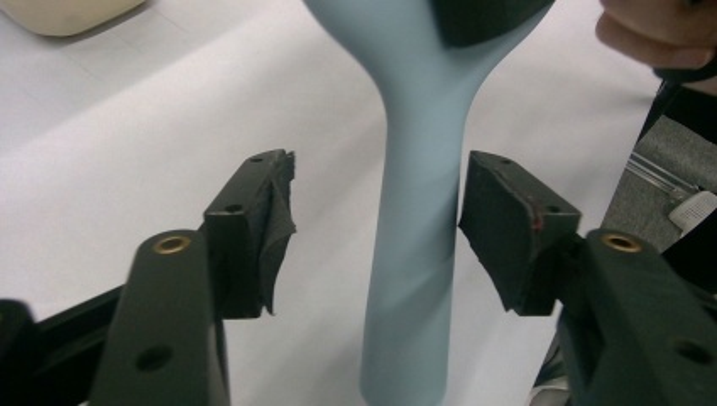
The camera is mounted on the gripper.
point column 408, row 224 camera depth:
4.2in
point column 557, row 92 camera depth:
10.3in
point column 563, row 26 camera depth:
11.9in
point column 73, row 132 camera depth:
7.4in
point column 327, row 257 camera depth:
6.9in
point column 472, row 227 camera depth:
4.2in
